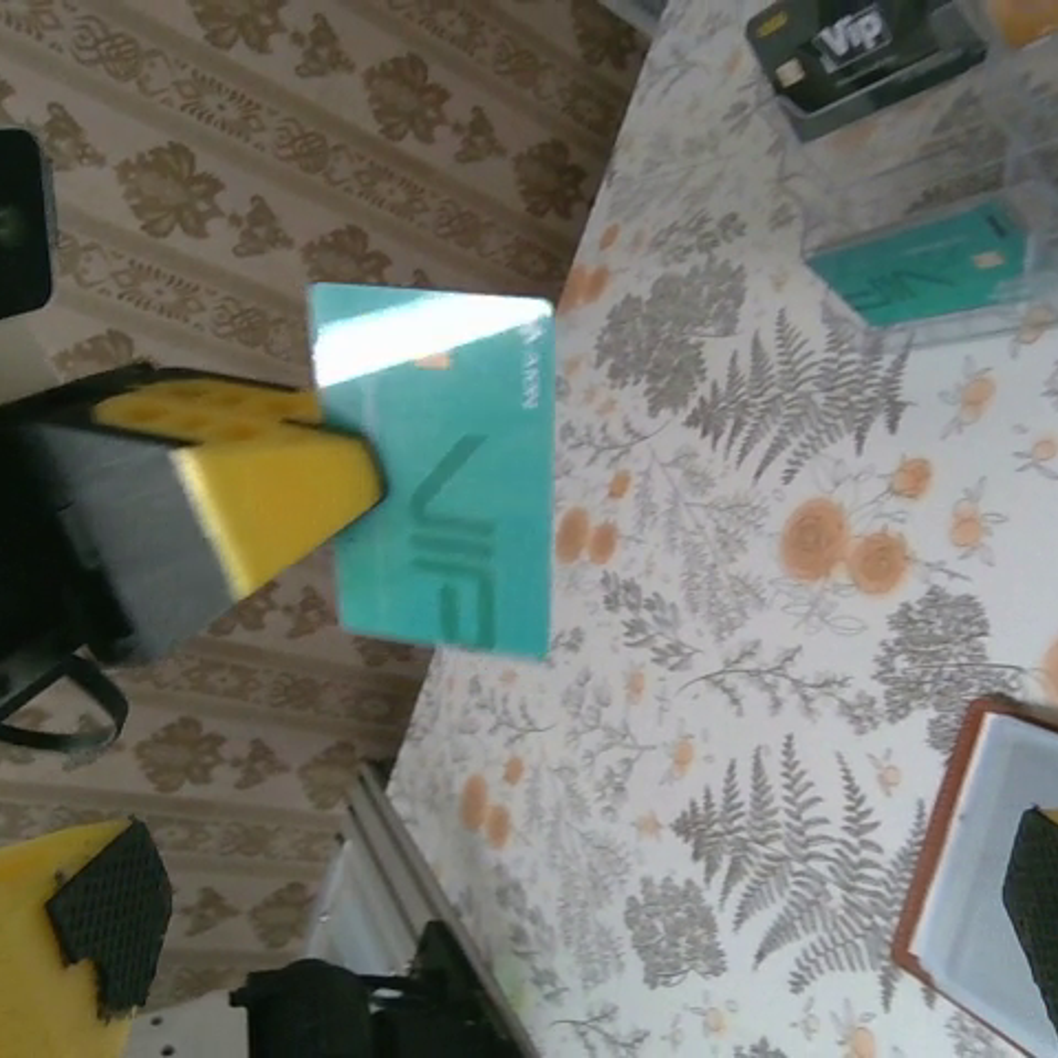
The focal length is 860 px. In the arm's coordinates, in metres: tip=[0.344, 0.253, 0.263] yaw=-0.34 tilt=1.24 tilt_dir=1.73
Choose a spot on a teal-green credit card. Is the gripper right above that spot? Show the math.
Teal-green credit card: pixel (446, 474)
Going straight down, the gripper lands: right of the image
Offset right in the image ≈ -0.064 m
Offset up in the image ≈ 0.091 m
Image right, in the arm's axes = (cos(yaw), sin(yaw)) = (cos(-0.34), sin(-0.34)) = (0.943, -0.333)
Image up, in the arm's axes = (-sin(yaw), cos(yaw)) = (0.333, 0.943)
Move = offset right · image right + offset up · image up = -0.064 · (0.943, -0.333) + 0.091 · (0.333, 0.943) = (-0.030, 0.107) m
New position = tip + move = (0.344, 0.253) + (-0.030, 0.107) = (0.314, 0.360) m
Length of the move = √((-0.030)² + 0.107²) = 0.111 m
Lined up (within 0.02 m)? 0.111 ≥ 0.02, so no
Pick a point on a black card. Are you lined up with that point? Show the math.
Black card: pixel (860, 49)
Going straight down, the gripper lands: right of the image
Offset right in the image ≈ -0.008 m
Offset up in the image ≈ 0.316 m
Image right, in the arm's axes = (cos(yaw), sin(yaw)) = (cos(-0.34), sin(-0.34)) = (0.943, -0.333)
Image up, in the arm's axes = (-sin(yaw), cos(yaw)) = (0.333, 0.943)
Move = offset right · image right + offset up · image up = -0.008 · (0.943, -0.333) + 0.316 · (0.333, 0.943) = (0.098, 0.301) m
New position = tip + move = (0.344, 0.253) + (0.098, 0.301) = (0.442, 0.554) m
Length of the move = √(0.098² + 0.301²) = 0.317 m
Lined up (within 0.02 m)? 0.317 ≥ 0.02, so no
